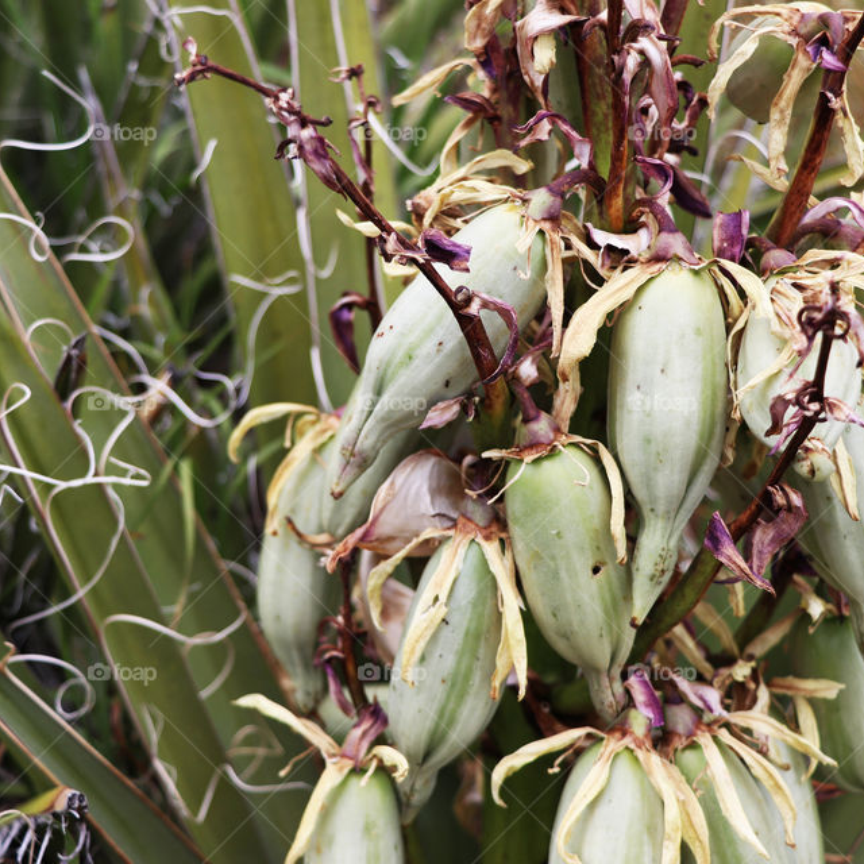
Q1. Any idea how wide the green seed pod seen at (666,413) is? Use centimeters.
A1. 3.5

Q2. From the image, estimate how long the green seed pod seen at (666,413) really is. Use centimeters.
A2. 10.7

Q3. Give me the direct distance from the dried cream petal seen at (535,755) to the green seed pod seen at (666,413). Use centimeters.
A3. 12.1

